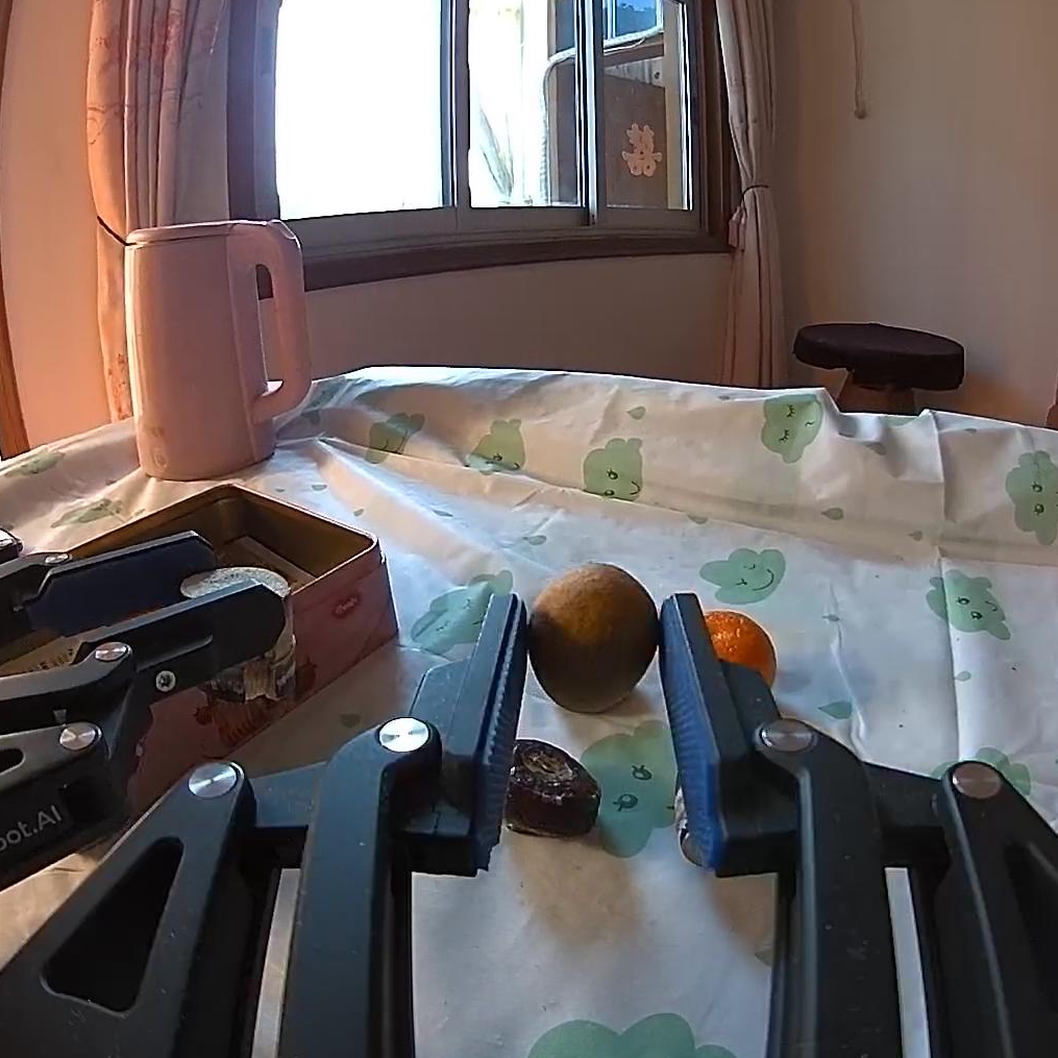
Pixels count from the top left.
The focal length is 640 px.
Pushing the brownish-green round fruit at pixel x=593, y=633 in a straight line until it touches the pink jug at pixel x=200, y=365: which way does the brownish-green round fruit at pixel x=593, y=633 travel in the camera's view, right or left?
Left
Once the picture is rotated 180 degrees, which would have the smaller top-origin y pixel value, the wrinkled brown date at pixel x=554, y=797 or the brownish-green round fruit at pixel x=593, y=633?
The wrinkled brown date
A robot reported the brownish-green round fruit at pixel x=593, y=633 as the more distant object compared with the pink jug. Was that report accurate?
No
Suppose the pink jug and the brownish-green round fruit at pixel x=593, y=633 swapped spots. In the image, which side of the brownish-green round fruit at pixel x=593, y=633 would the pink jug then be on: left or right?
Right
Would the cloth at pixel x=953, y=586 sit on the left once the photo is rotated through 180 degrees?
Yes
